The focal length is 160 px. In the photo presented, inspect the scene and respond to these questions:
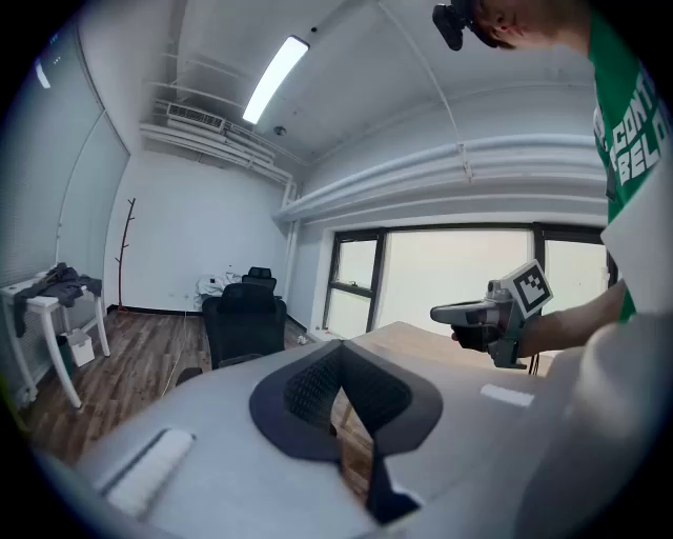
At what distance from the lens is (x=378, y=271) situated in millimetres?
2012

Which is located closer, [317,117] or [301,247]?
[317,117]

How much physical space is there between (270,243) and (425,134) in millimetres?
2992

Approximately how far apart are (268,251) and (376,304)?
222.9 cm

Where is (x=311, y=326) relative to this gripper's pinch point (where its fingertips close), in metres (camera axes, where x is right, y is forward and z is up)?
(-0.424, 2.343, -0.975)

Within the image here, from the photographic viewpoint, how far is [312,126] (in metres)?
1.97

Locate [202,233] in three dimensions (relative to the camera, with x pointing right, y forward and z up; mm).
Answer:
(-2203, 2110, 496)

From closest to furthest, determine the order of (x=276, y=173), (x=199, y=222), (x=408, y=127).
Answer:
1. (x=408, y=127)
2. (x=199, y=222)
3. (x=276, y=173)

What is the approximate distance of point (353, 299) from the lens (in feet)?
7.58

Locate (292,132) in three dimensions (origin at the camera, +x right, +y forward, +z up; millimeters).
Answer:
(-723, 2090, 2134)

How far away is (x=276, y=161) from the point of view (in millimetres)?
2563

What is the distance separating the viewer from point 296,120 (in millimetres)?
1838

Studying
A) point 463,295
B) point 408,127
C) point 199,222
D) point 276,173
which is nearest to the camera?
point 463,295

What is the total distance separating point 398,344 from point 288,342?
1725 millimetres

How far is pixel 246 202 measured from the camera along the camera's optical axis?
2.59 m

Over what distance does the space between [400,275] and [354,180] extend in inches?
47.83

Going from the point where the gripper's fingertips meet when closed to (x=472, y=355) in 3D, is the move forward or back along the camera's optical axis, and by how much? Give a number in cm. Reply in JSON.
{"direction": "forward", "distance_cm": 66.1}

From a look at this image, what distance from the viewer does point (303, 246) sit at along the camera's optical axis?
2.93m

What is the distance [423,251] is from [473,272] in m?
0.59

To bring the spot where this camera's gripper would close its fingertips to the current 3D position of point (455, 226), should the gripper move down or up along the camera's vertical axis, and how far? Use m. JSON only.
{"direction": "up", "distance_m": 0.436}

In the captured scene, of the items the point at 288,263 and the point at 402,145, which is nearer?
the point at 402,145

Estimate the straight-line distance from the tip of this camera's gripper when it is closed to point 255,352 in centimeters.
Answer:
96.2

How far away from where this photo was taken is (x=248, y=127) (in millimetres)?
1918

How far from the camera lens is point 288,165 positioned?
275.4 centimetres

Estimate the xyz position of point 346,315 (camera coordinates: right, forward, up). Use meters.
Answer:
(0.139, 2.367, -0.797)

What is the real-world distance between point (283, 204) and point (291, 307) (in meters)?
1.93

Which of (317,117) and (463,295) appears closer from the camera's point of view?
(463,295)
